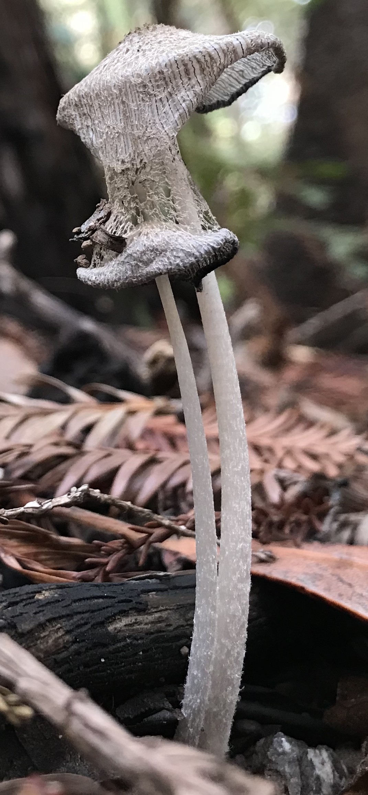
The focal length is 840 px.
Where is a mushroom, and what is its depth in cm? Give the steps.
Position in the image: (191, 253)
Endpoints: (152, 30), (224, 748)
Apparent size = √((224 − 152)² + (748 − 30)²) = 722 px
True size ≈ 10.1 cm
Distance from the camera = focal length × true size / apparent size = 840 × 10.1 / 722 = 11.8 cm
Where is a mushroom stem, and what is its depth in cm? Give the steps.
Position in the image: (233, 527)
Endpoints: (213, 273), (224, 750)
Apparent size = √((224 − 213)² + (750 − 273)²) = 477 px
True size ≈ 7.0 cm
Distance from the camera = focal length × true size / apparent size = 840 × 7.0 / 477 = 12.3 cm
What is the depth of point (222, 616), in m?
0.121
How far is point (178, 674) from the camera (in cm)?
12.6
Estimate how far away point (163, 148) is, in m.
0.114
